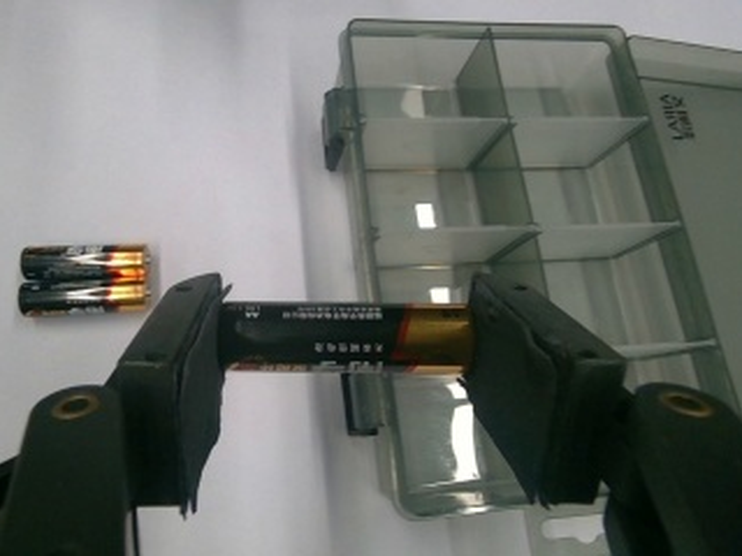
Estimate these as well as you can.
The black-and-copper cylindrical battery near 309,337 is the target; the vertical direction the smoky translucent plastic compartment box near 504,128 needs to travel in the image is down.
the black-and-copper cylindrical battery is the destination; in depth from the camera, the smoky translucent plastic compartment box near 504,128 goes closer
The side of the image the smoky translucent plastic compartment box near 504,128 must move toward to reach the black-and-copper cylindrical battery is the left.
